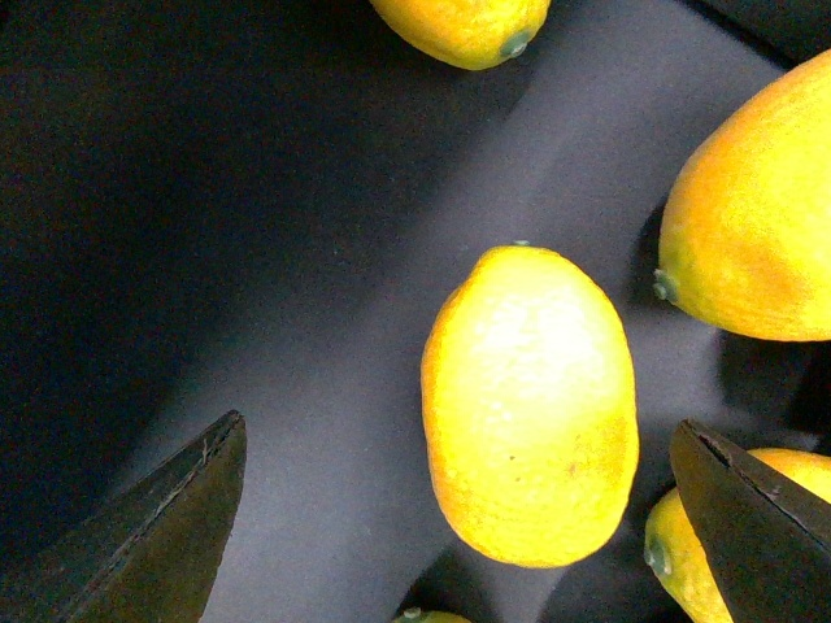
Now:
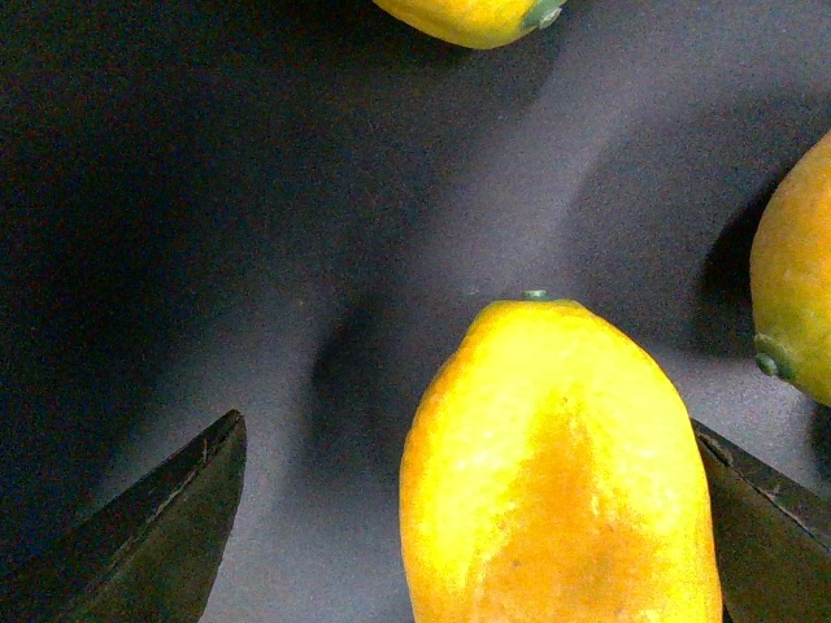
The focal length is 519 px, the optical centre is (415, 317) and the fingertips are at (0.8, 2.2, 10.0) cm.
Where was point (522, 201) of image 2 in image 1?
[504, 186]
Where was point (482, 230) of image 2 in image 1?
[474, 206]
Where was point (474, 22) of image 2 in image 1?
[464, 52]
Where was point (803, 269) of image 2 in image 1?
[681, 221]
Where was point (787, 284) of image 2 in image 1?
[673, 233]
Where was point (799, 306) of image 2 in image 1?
[678, 247]
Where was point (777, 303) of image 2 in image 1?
[668, 247]
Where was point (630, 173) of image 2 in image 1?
[582, 167]
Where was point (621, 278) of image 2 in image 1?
[577, 244]
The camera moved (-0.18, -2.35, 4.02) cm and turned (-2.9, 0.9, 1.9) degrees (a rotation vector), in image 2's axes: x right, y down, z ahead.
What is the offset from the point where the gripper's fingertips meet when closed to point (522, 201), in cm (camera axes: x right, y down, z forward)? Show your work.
Same point in image 1: (504, 186)
Lens distortion: small
Corrected for the turn = (504, 186) rotated by (2.9, -0.9, -1.9) degrees = (492, 155)
Shift in y = 155 - 201 = -46 px
Pixels from centre = 155 - 317 = -162 px
Depth = (focal length · move down - pixels from centre · move ahead) / shift = (519 · (-2.35) - (-162) · 4.02) / (-46) = (-1219.65 - (-651.24)) / (-46) = -568.41 / (-46) = 12.4 cm
Right of the camera = (x - centre x) · depth / focal length = (522 - 415) · 12.4 / 519 = 2.6 cm
Down from the camera = (y - centre y) · depth / focal length = (201 - 317) · 12.4 / 519 = -2.8 cm
From the fingertips = (right, down, depth) - fingertips = (2.6, -2.8, 12.4) - (0.8, 2.2, 10.0) = (1.8, -5.0, 2.4) cm
Between the fingers? no
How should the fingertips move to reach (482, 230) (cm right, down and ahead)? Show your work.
Same point in image 1: (474, 206)
Lens distortion: small
Corrected for the turn = (474, 206) rotated by (2.9, -0.9, -1.9) degrees = (462, 177)
Shift in y = 177 - 230 = -53 px
Pixels from centre = 177 - 317 = -140 px
Depth = (focal length · move down - pixels from centre · move ahead) / shift = (519 · (-2.35) - (-140) · 4.02) / (-53) = (-1219.65 - (-562.8)) / (-53) = -656.85 / (-53) = 12.4 cm
Right of the camera = (x - centre x) · depth / focal length = (482 - 415) · 12.4 / 519 = 1.6 cm
Down from the camera = (y - centre y) · depth / focal length = (230 - 317) · 12.4 / 519 = -2.1 cm
From the fingertips = (right, down, depth) - fingertips = (1.6, -2.1, 12.4) - (0.8, 2.2, 10.0) = (0.8, -4.3, 2.4) cm
Between the fingers? no
